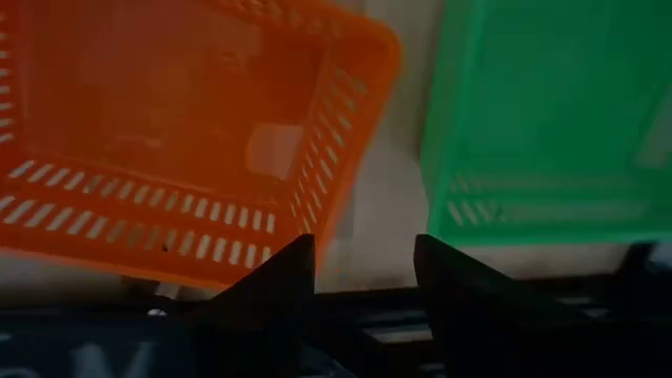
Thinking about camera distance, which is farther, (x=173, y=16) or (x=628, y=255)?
(x=628, y=255)

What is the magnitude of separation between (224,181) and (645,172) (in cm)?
27.6

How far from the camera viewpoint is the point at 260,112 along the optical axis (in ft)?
0.59

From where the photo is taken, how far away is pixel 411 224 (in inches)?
8.90

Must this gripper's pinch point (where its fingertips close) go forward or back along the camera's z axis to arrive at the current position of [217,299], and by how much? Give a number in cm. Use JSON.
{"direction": "back", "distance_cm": 4.5}

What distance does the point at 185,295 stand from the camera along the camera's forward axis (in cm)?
22.8

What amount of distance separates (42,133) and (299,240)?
0.16 metres

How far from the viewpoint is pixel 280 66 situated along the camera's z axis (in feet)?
0.55

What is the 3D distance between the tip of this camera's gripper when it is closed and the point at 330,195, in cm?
4.7

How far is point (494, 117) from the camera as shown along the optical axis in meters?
0.20

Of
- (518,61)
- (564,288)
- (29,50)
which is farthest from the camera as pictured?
(564,288)

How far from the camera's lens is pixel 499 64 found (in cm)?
18.3

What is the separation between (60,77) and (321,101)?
123 millimetres

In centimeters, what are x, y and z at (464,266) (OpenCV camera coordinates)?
(3.0, 1.7, 8.1)

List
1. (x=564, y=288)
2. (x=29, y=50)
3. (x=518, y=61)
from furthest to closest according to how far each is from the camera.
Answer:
(x=564, y=288) > (x=518, y=61) > (x=29, y=50)

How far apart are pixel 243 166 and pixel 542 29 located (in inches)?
6.97

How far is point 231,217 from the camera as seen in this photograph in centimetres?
19.1

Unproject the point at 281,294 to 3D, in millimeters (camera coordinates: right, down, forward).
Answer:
(-11, 20, 66)

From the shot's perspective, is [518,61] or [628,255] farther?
[628,255]

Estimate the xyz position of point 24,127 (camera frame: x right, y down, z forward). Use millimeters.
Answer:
(-155, -32, 166)

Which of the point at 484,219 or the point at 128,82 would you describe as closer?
the point at 128,82

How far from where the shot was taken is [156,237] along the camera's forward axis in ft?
0.55

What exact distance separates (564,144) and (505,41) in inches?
3.18

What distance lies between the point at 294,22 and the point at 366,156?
83 mm

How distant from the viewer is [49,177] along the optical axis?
0.17m

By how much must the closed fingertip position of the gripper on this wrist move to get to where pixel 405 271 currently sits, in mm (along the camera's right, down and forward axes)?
(39, 38, 137)

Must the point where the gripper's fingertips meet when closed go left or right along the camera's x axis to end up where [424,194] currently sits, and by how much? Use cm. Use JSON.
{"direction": "right", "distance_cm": 4.5}
